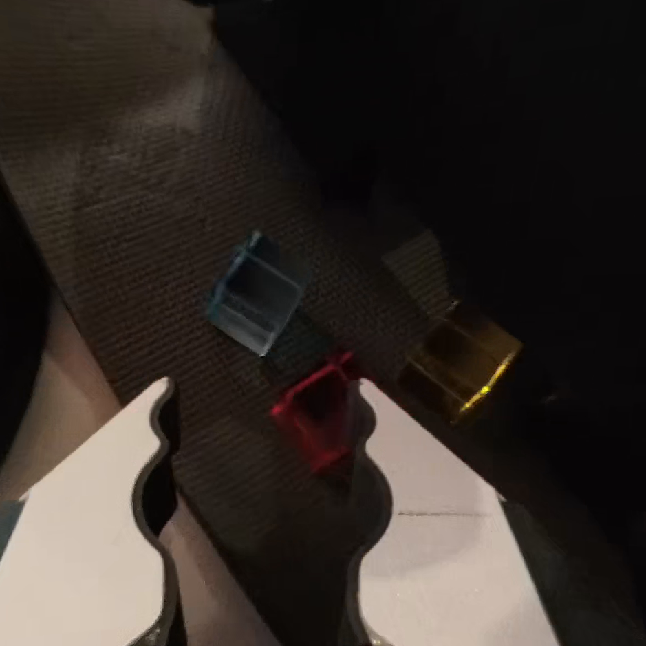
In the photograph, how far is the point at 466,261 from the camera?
0.628ft

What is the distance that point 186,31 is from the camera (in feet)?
0.82

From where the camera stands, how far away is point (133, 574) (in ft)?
0.23

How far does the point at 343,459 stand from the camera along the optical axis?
17.2 centimetres

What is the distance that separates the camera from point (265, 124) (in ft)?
0.78

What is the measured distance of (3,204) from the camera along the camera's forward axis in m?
0.18

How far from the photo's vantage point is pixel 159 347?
0.18m

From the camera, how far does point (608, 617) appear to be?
0.07 metres

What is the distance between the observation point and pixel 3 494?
0.15 meters
